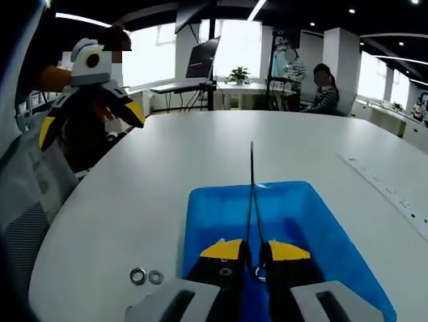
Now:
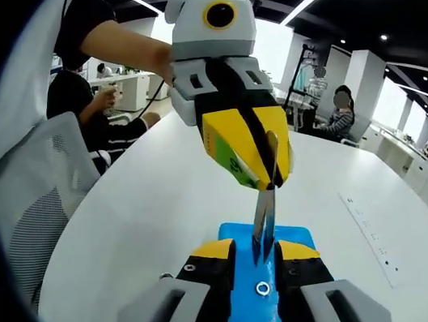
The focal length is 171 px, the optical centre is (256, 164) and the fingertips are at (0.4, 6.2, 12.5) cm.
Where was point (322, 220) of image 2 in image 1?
[326, 180]
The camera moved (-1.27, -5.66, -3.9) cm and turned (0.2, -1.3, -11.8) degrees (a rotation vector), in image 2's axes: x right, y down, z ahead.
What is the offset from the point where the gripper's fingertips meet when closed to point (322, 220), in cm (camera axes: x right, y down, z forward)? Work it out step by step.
In image 1: (326, 180)
Lens distortion: too large to triangulate
Depth by eye ≈ 31.6 cm
Right of the camera ≈ 13.4 cm
Down from the camera ≈ 11.4 cm
Offset = (right, down, depth) − fingertips = (13.4, 11.4, 31.6) − (0.4, 6.2, 12.5) = (13.0, 5.2, 19.1) cm
Would closing now pinch that exact spot? no
